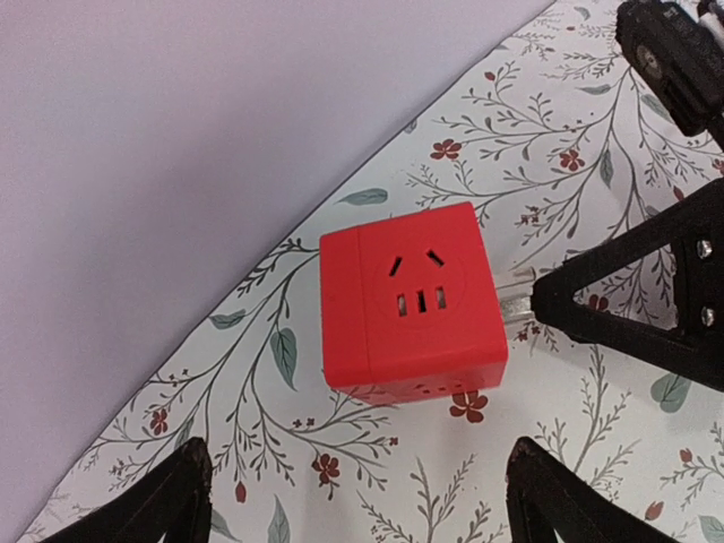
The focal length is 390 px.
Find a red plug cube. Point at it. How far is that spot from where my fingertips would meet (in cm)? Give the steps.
Where the fingertips would meet: pixel (359, 465), depth ≈ 9.3 cm
Red plug cube: pixel (413, 330), depth ≈ 11.7 cm
Forward = object depth − fingertip depth = 11.7 − 9.3 = 2.4 cm
Right of the fingertips ≈ 1.7 cm
Down from the fingertips ≈ -3.3 cm
Straight-line distance = √(forward² + right² + down²) = √(2.4² + 1.7² + (-3.3)²) = 4.4 cm
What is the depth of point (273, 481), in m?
0.164
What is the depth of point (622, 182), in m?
0.177
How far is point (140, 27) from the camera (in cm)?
11.2
